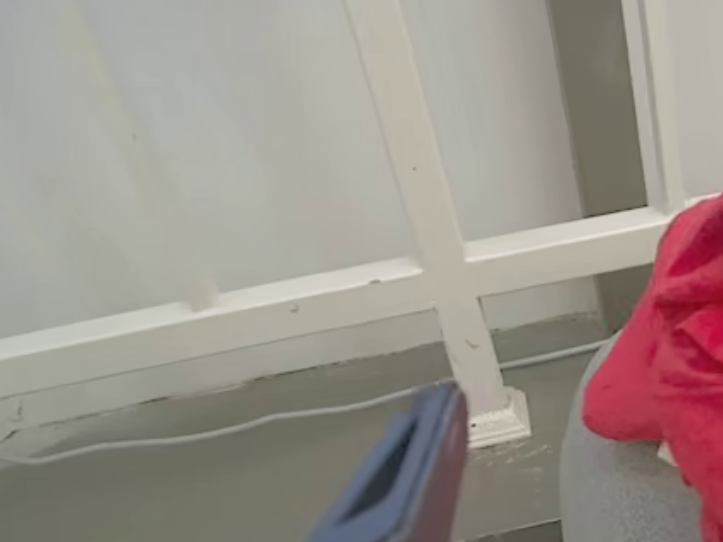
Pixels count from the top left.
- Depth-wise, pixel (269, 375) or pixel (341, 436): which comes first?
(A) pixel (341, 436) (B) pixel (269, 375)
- A
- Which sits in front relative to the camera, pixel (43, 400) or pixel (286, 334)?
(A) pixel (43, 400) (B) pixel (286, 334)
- B
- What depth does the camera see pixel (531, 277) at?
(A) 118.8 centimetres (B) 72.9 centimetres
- B
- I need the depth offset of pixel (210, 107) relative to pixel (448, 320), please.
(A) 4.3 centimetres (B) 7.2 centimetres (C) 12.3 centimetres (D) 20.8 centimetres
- D
